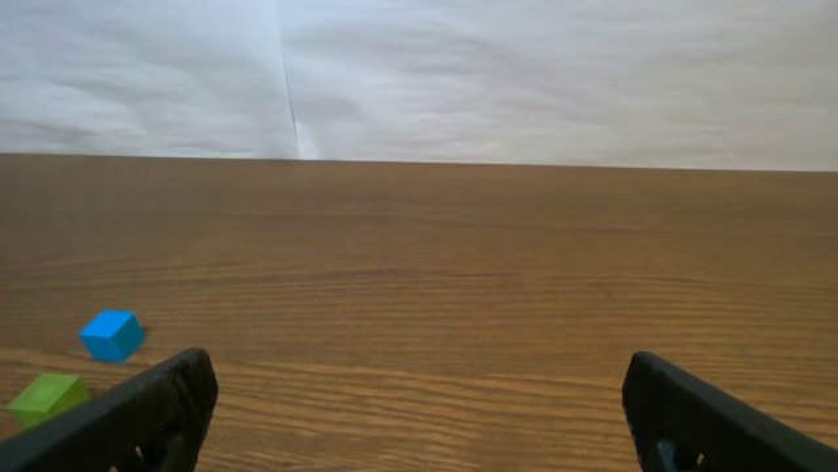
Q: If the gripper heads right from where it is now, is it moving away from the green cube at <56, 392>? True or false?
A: True
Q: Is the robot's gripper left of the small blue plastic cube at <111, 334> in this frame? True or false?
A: False
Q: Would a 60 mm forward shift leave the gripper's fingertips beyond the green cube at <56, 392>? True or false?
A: False
